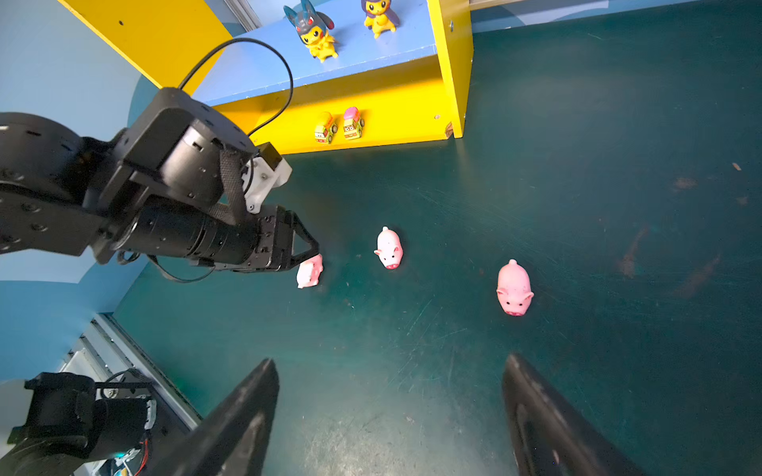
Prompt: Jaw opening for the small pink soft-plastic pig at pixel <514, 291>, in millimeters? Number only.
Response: 34

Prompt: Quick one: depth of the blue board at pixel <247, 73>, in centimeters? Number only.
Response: 48.0

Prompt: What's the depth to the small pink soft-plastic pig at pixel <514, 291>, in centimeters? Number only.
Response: 27.1

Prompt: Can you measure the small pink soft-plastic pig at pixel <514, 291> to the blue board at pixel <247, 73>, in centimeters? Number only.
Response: 53.4

